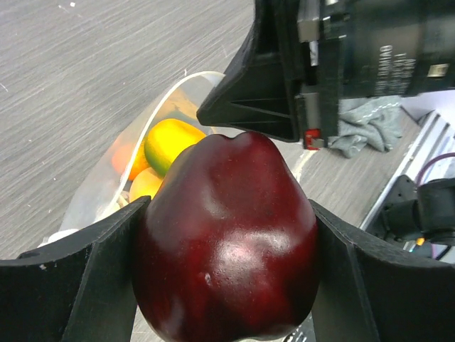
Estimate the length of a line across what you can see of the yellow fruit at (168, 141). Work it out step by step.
Real size ≈ 6.0 cm
Opposite edges: (148, 161), (187, 123)
Apparent size = √((187 − 148)² + (161 − 123)²) = 54 px
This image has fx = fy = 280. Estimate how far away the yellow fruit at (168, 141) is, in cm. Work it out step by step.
Depth = focal length × real size ÷ apparent size = 280 × 6.0 ÷ 54 = 31.1 cm
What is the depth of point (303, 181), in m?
0.473
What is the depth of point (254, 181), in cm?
10.0
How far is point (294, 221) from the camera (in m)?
0.097
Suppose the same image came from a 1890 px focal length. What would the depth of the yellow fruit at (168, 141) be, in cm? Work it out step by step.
Depth = focal length × real size ÷ apparent size = 1890 × 6.0 ÷ 54 = 210.0 cm
